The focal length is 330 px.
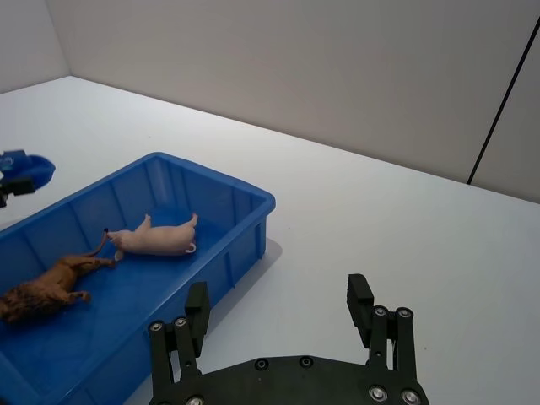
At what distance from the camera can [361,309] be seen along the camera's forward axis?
0.152 meters

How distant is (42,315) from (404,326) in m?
0.308

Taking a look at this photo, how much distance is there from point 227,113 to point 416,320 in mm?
492

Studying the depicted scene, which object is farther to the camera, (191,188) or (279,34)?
(279,34)

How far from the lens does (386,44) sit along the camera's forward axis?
0.435 m

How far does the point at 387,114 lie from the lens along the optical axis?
485 mm

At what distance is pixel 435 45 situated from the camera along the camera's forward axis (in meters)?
0.405

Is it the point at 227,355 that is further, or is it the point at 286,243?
the point at 286,243

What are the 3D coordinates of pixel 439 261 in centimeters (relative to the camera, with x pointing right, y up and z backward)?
(18.6, -6.3, -35.9)

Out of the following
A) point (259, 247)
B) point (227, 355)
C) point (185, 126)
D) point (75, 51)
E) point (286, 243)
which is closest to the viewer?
point (227, 355)

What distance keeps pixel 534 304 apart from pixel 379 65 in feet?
1.096

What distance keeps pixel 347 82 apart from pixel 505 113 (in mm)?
207

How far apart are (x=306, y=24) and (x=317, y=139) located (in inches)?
7.06

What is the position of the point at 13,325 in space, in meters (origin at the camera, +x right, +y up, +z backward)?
(-0.228, -0.110, -0.295)

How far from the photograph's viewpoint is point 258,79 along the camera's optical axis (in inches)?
22.41

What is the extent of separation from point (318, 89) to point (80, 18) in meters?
0.577

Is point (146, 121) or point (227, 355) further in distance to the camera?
point (146, 121)

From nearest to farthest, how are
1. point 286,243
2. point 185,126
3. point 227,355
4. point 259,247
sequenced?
point 227,355 → point 259,247 → point 286,243 → point 185,126

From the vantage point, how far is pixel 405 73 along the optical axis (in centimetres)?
44.2

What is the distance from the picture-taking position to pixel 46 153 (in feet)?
1.803

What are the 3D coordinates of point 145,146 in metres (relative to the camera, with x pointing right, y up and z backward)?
(-0.210, 0.097, -0.568)

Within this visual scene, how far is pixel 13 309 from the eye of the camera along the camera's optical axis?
271mm

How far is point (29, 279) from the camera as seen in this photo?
12.26 inches
